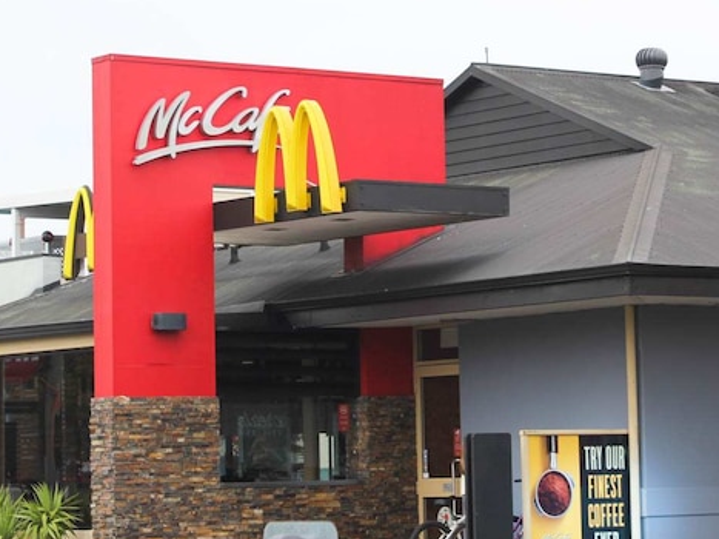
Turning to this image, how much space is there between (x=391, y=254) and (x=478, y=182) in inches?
125

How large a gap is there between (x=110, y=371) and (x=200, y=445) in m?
1.42

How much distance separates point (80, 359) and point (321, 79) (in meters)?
4.45

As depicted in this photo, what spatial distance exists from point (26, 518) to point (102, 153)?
179 inches

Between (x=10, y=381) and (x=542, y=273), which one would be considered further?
(x=10, y=381)

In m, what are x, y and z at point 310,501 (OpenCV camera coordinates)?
(-0.59, 2.75, 24.09)

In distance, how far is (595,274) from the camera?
20328mm

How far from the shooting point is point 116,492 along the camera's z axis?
22498mm

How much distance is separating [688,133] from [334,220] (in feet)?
20.1

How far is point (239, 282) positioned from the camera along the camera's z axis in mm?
26668

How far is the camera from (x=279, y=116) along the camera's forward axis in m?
22.3

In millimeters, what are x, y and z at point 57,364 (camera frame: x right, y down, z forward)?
(-3702, 1162, 24924)

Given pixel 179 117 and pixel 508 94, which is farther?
pixel 508 94

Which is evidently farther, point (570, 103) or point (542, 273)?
point (570, 103)

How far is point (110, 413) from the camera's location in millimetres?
22553

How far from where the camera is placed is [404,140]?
25.1m

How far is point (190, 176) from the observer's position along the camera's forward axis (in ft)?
76.4

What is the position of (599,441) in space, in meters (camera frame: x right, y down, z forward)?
(2.57, 1.84, 21.67)

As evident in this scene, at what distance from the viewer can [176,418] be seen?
23.0m

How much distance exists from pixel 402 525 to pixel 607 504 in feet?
12.8

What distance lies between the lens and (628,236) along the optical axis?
21188mm
